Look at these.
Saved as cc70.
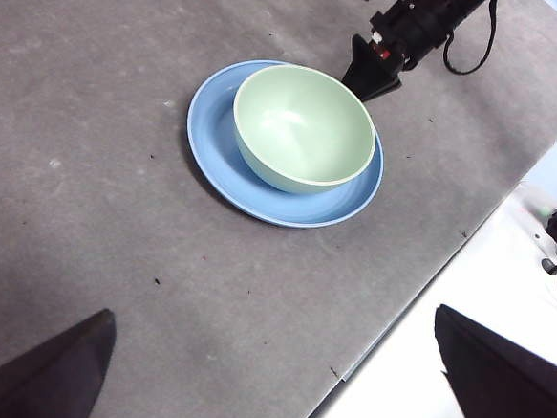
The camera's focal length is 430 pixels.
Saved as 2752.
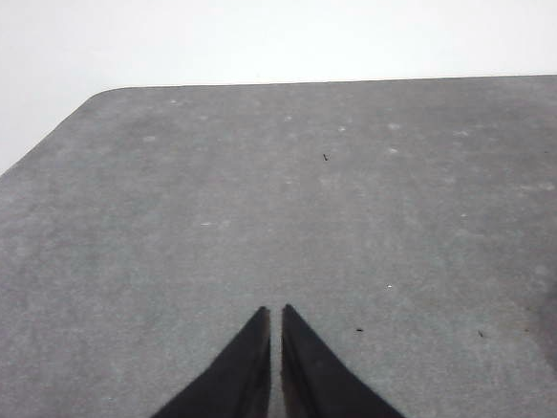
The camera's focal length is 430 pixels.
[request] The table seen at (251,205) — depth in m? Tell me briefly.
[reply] Maybe 0.399m.
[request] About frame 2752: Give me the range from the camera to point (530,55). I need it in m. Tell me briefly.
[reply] Around 0.699m.
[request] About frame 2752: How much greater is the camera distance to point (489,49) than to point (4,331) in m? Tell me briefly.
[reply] Something like 0.416m.
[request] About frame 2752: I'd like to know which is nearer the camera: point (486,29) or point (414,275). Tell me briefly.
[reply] Point (414,275) sits closer.
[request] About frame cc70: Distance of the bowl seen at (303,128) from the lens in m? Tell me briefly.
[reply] Roughly 0.465m.
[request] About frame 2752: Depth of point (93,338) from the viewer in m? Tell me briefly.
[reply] It's about 0.270m away.
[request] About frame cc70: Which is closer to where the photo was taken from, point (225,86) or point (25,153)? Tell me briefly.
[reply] It's point (25,153).
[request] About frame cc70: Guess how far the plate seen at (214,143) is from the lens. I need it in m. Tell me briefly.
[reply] Somewhere near 0.424m.
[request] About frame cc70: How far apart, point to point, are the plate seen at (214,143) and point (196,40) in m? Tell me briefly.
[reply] About 0.154m, straight-line.
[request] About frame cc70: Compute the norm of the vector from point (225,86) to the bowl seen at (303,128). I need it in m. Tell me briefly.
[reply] They're about 0.092m apart.
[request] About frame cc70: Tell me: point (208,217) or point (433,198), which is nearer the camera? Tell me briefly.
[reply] Point (208,217) is closest.
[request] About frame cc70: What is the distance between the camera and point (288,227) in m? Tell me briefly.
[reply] The camera is 0.406m from point (288,227).
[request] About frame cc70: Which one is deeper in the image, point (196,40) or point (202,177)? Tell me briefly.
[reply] Point (196,40) is more distant.
